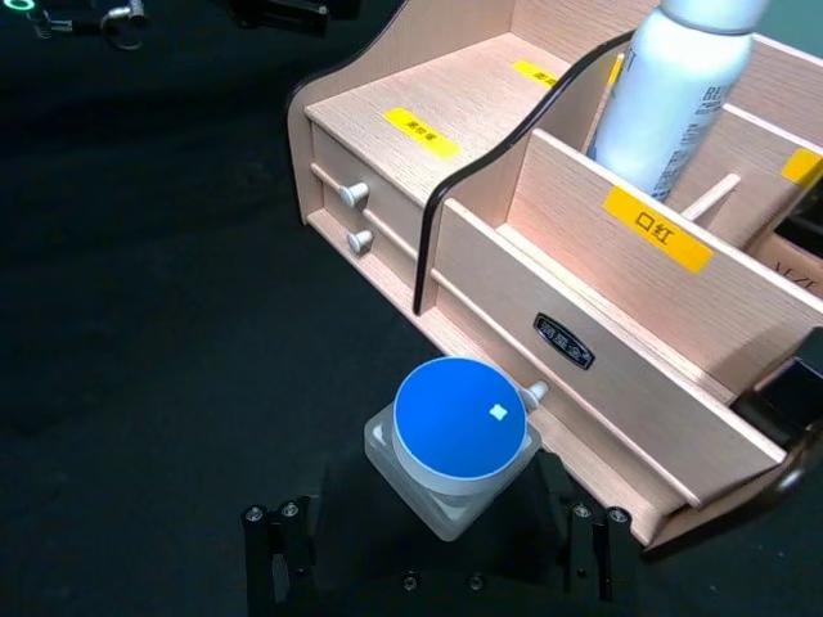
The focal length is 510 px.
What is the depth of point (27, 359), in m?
0.268
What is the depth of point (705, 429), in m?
0.178
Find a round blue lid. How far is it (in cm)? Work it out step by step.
Position in the image: (458, 410)
Endpoints: (396, 396), (523, 439)
Size in the image = √((523 − 396)² + (439 − 396)²) = 134 px
Actual size ≈ 5.2 cm
Depth = focal length × actual size / size in the image = 510 × 5.2 / 134 = 19.8 cm
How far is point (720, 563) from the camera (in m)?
0.226
